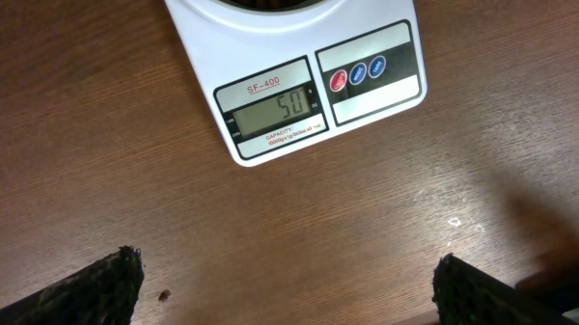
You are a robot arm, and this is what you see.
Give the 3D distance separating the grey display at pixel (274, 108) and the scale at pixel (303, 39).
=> 5.0 centimetres
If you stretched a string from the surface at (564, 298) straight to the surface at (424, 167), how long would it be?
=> 19.9 centimetres
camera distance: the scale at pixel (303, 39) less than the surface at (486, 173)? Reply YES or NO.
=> YES
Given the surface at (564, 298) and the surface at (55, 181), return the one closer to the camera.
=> the surface at (55, 181)
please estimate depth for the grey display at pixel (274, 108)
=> 22.0 centimetres
